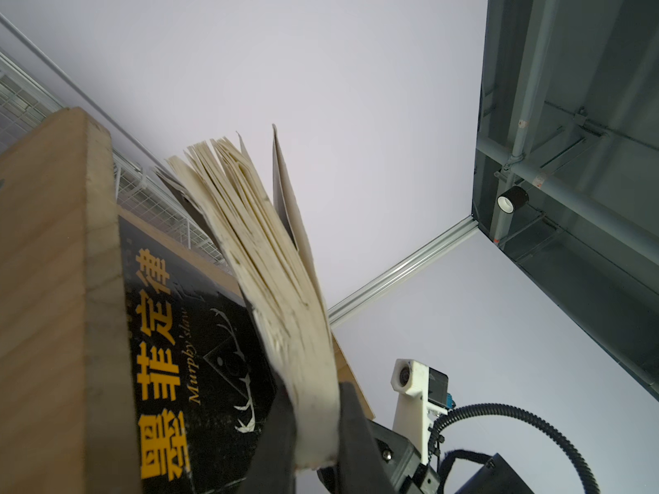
Q: Estimate depth: point x=228, y=24.
A: About 29.6cm
Q: From the camera, how far is point x=432, y=322?
A: About 75.8cm
Q: Where along the depth axis is point x=420, y=141, counting from the camera?
A: About 54.9cm
Q: Please report the distance between the lens and point x=447, y=255.
A: About 82.8cm
Q: Quick check: how far is point x=221, y=405 from point x=432, y=322?
A: About 68.6cm
Q: Which one is more distant from the lens: point x=537, y=333 or point x=221, y=405?
A: Point x=537, y=333
Q: Give me the depth of point x=466, y=353.
A: About 70.9cm
